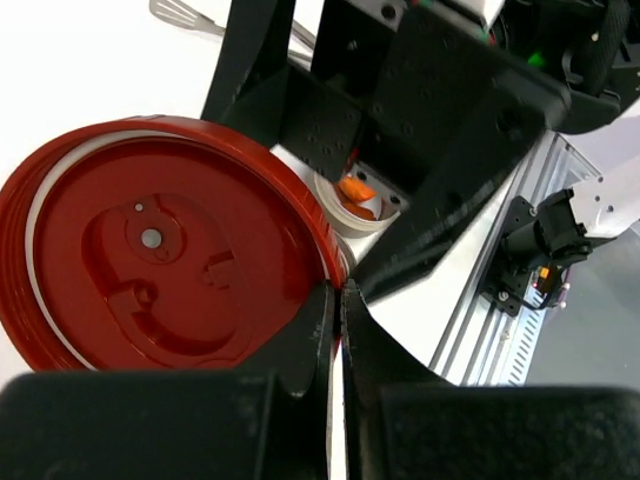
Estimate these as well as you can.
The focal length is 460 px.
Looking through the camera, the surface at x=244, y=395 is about 4 centimetres away.
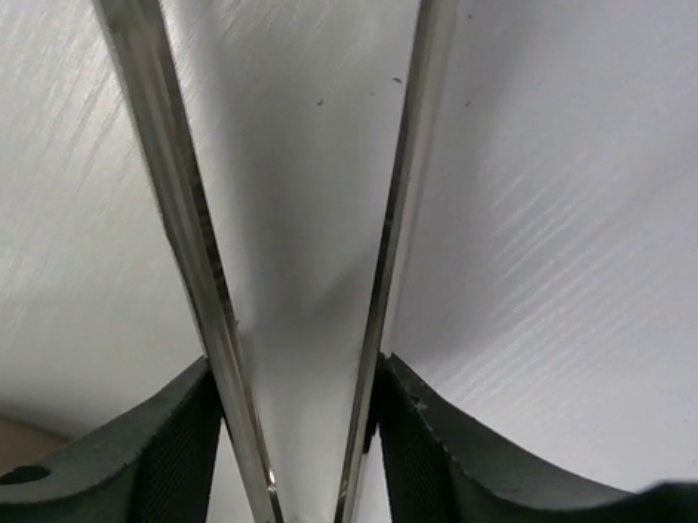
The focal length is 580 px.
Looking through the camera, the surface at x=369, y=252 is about 13 centimetres away.
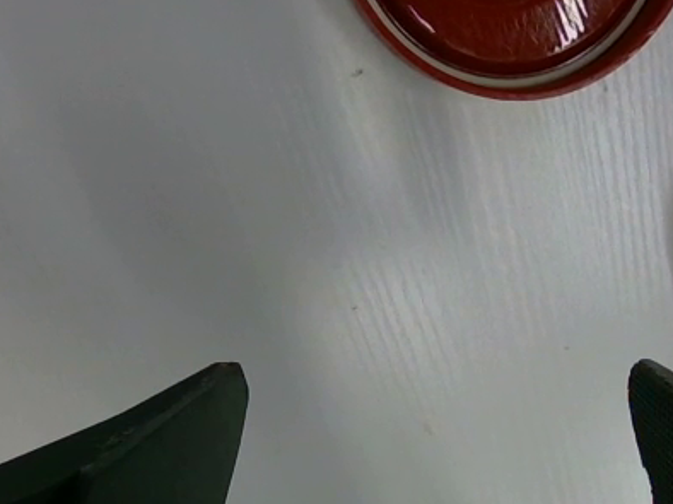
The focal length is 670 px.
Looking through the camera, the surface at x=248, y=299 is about 24 centimetres away.
